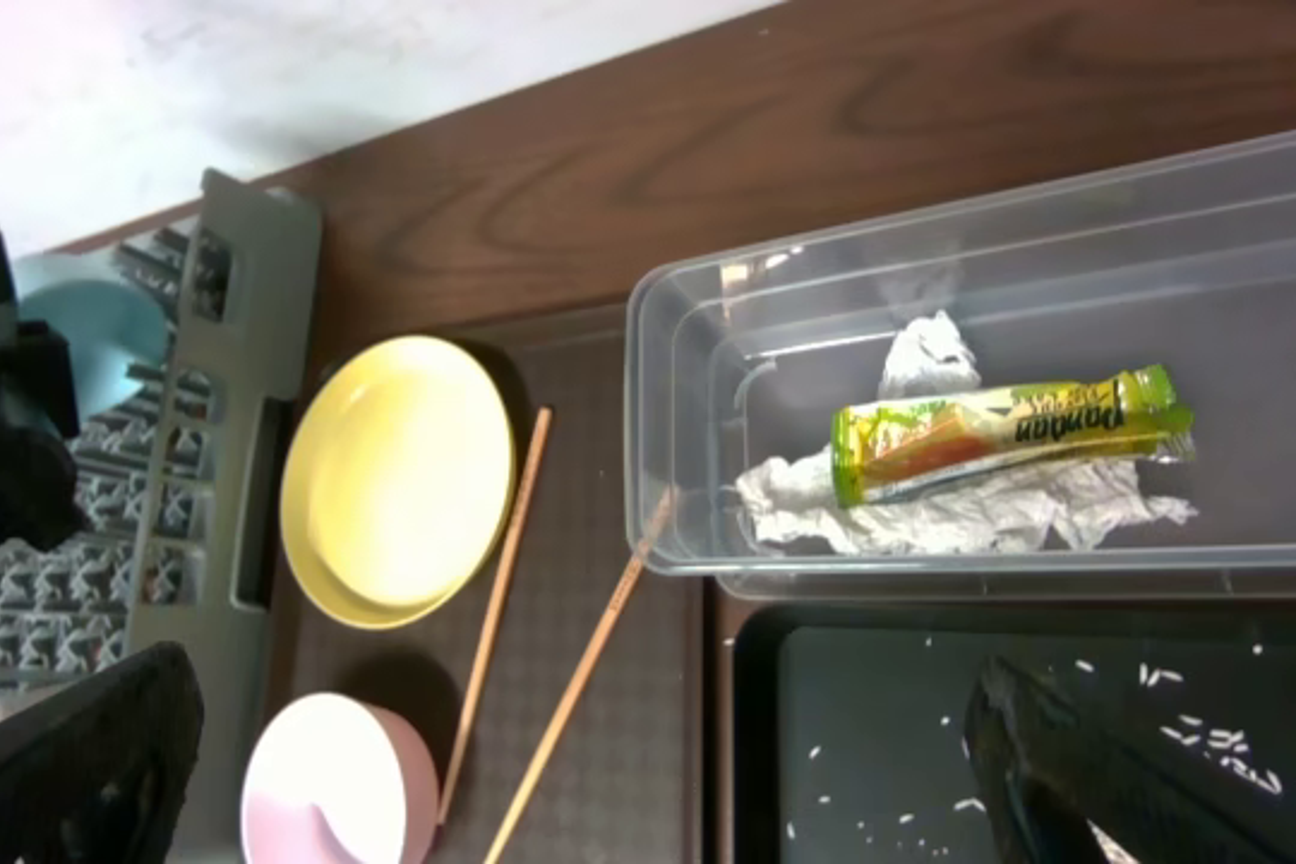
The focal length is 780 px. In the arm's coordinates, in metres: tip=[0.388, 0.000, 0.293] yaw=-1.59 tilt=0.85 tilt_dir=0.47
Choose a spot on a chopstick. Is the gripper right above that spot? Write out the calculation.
Chopstick: pixel (546, 411)
Going straight down, the gripper lands at: (898, 681)
Gap right in the picture ~ -0.182 m
Gap up in the picture ~ 0.154 m
Picture right, in the arm's axes = (cos(yaw), sin(yaw)) = (cos(-1.59), sin(-1.59)) = (-0.019, -1.000)
Picture up, in the arm's axes = (-sin(yaw), cos(yaw)) = (1.000, -0.019)
Move = gap right * picture right + gap up * picture up = -0.182 * (-0.019, -1.000) + 0.154 * (1.000, -0.019) = (0.157, 0.179) m
New position = tip + move = (0.388, 0.000) + (0.157, 0.179) = (0.545, 0.179) m
Length of the move = sqrt(0.157**2 + 0.179**2) = 0.238 m
Lined up (within 0.02 m)? 0.238 >= 0.02, so no
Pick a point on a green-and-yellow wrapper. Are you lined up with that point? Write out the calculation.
Green-and-yellow wrapper: pixel (908, 442)
Going straight down, the gripper lands at: (898, 681)
Gap right in the picture ~ 0.019 m
Gap up in the picture ~ 0.099 m
Picture right, in the arm's axes = (cos(yaw), sin(yaw)) = (cos(-1.59), sin(-1.59)) = (-0.019, -1.000)
Picture up, in the arm's axes = (-sin(yaw), cos(yaw)) = (1.000, -0.019)
Move = gap right * picture right + gap up * picture up = 0.019 * (-0.019, -1.000) + 0.099 * (1.000, -0.019) = (0.099, -0.021) m
New position = tip + move = (0.388, 0.000) + (0.099, -0.021) = (0.487, -0.021) m
Length of the move = sqrt(0.099**2 + (-0.021)**2) = 0.101 m
Lined up (within 0.02 m)? 0.101 >= 0.02, so no
